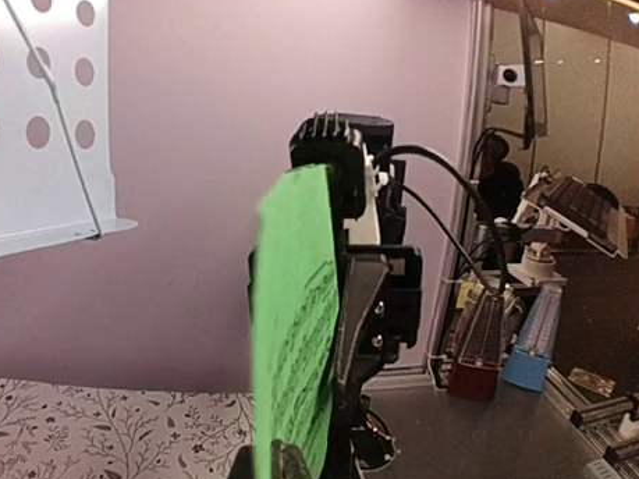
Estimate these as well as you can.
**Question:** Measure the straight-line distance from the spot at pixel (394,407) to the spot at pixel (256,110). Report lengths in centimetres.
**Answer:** 54.9 cm.

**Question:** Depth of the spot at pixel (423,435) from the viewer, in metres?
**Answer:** 0.724 m.

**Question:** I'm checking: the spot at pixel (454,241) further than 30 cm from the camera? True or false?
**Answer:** True.

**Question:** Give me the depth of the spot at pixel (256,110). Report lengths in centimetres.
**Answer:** 70.9 cm.

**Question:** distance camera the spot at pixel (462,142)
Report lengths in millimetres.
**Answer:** 781 mm.

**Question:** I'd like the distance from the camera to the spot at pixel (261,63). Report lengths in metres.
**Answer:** 0.687 m.

